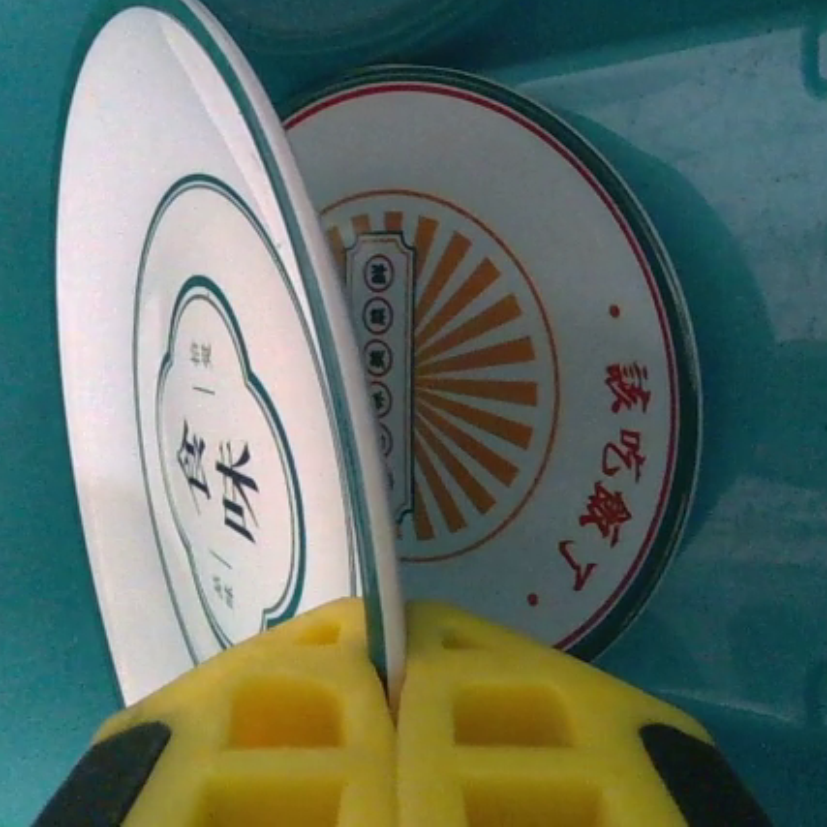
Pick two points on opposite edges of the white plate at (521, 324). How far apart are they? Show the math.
Real size ≈ 15.5 cm
Edge pixels: (448, 72), (598, 652)
Size in pixels = √((598 - 448)² + (652 - 72)²) = 599 px
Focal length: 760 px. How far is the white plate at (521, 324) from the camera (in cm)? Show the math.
Depth = focal length · real size / size in pixels = 760 · 15.5 / 599 = 19.7 cm
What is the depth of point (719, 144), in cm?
18.9
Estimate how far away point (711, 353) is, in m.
0.196
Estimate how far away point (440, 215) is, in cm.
20.9
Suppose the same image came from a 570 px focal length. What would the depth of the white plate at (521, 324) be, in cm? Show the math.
Depth = focal length · real size / size in pixels = 570 · 15.5 / 599 = 14.7 cm
